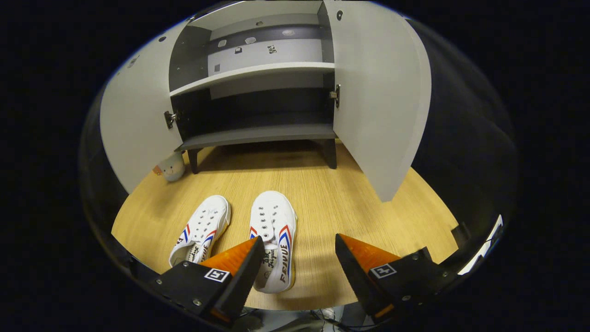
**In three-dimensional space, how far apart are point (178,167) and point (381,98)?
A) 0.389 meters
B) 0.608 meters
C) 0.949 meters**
B

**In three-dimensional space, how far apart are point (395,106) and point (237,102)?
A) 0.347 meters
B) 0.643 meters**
B

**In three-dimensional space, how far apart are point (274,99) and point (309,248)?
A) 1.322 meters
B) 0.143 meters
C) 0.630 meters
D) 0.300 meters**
C

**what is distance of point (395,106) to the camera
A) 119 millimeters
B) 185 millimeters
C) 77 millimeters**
A

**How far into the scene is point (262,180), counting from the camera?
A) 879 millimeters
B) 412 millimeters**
B

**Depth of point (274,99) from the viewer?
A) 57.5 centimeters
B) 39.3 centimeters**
A

